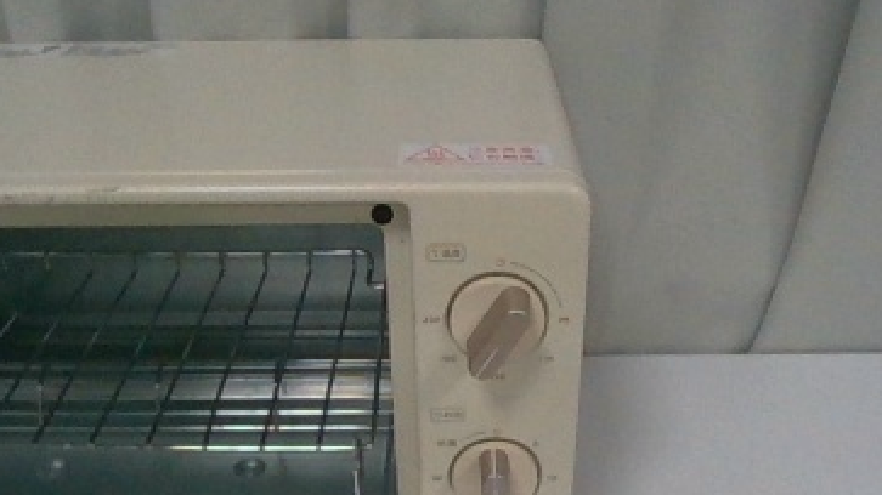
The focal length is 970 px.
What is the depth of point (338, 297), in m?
0.558
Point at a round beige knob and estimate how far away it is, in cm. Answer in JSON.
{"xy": [499, 309], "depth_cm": 34.5}
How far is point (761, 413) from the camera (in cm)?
56.5
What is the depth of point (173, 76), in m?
0.447
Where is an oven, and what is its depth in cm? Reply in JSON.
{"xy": [40, 326], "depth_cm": 54.4}
